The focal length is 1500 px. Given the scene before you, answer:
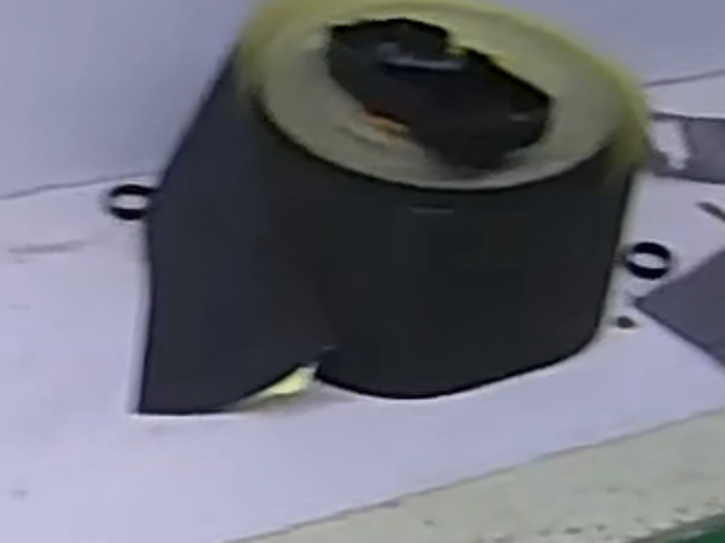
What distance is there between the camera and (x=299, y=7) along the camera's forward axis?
0.663 meters

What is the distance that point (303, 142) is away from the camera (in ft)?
2.025

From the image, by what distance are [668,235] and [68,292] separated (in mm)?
300

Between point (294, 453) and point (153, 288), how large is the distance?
11.3 cm

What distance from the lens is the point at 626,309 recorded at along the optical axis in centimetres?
69.7

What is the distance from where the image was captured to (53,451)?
1.932 ft

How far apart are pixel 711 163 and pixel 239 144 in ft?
0.970

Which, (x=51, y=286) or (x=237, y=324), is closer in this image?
(x=237, y=324)

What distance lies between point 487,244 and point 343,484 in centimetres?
11.3

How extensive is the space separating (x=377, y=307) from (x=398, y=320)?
0.011 meters

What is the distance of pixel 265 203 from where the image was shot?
2.038 ft

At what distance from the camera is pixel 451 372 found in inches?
24.75

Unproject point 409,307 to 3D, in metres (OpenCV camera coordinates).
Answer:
(0.019, 0.014, 0.601)

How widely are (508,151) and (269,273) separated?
10.9cm

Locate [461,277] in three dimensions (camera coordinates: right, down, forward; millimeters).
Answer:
(40, 3, 608)

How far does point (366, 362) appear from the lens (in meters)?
0.601

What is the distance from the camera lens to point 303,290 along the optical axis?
59.8 centimetres

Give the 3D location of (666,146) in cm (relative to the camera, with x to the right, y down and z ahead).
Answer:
(16.7, -6.8, 81.6)

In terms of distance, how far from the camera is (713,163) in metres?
0.809

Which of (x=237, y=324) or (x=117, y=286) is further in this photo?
(x=117, y=286)
